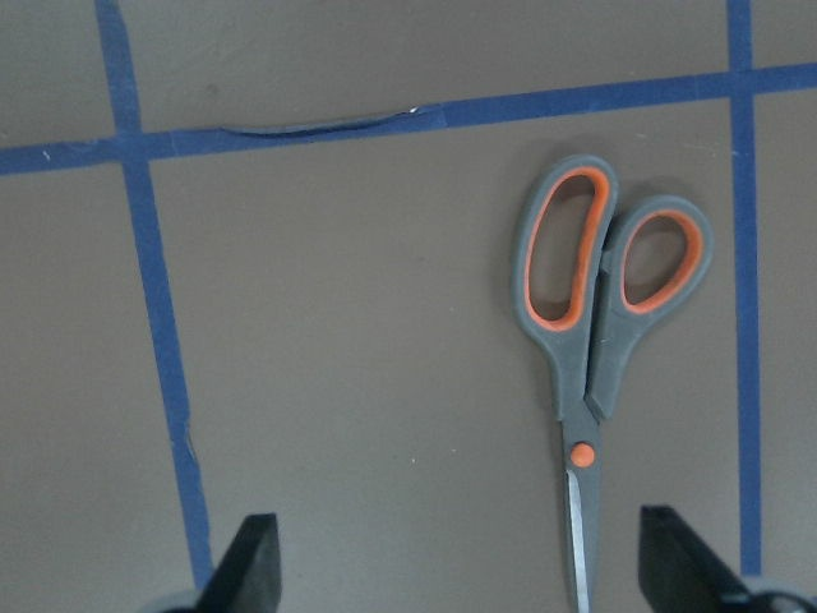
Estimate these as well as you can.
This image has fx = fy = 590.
the handle near (563, 337) lateral side relative to the gripper:
Right.
the handle near (563, 337) distance along gripper axis:
3 inches.
Wrist image vertical direction from the tool axis for the handle near (563, 337):
Up.
